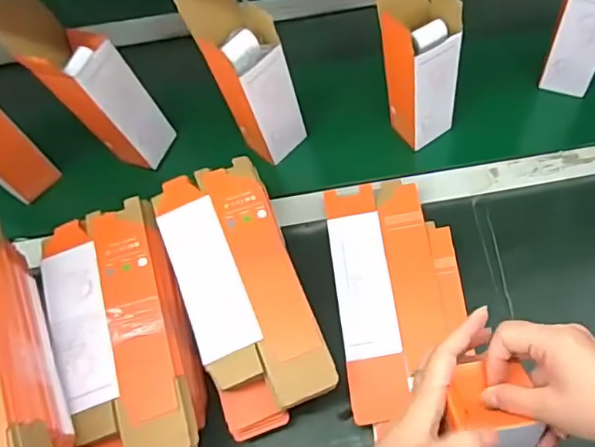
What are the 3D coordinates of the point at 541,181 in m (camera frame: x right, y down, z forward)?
(0.313, -0.055, 0.671)

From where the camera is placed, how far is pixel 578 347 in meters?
0.31

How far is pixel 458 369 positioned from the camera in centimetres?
37.7

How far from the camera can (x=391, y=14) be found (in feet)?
1.89

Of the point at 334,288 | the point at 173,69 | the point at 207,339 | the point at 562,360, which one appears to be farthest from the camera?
the point at 173,69

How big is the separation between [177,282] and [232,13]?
0.29 m

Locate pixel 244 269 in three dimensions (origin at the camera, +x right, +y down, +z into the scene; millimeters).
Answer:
(-51, 50, 592)

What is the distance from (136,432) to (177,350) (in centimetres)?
8.3

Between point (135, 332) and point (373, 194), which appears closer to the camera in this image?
point (135, 332)

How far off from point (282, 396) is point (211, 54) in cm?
36.7

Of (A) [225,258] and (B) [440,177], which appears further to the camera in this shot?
(B) [440,177]

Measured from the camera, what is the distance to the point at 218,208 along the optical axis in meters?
0.62

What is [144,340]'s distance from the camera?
0.58 metres

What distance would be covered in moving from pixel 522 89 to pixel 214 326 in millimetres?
614

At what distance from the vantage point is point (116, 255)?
62.4 centimetres

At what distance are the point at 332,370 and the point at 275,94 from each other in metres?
0.33

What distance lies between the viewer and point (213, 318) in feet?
1.89

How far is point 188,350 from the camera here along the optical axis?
0.60 m

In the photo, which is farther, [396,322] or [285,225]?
[285,225]

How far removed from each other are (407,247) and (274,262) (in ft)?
0.52

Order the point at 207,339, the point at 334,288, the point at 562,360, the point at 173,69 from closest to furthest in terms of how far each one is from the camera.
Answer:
the point at 562,360 → the point at 207,339 → the point at 334,288 → the point at 173,69

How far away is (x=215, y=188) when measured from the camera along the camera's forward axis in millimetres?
634

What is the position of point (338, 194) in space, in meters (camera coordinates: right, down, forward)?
(0.054, -0.035, 0.691)
